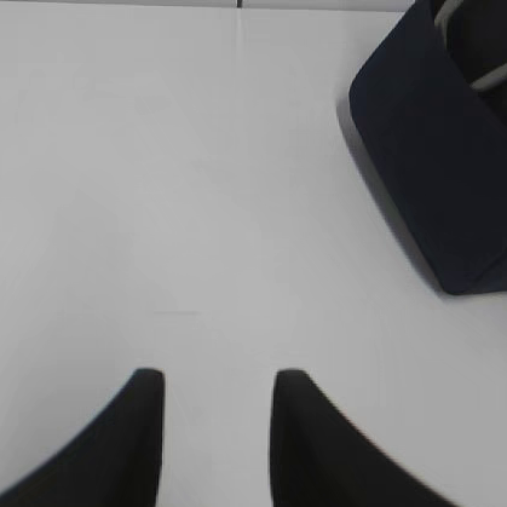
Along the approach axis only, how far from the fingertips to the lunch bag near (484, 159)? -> Roughly 29.7 cm.
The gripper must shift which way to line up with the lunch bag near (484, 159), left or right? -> Right.
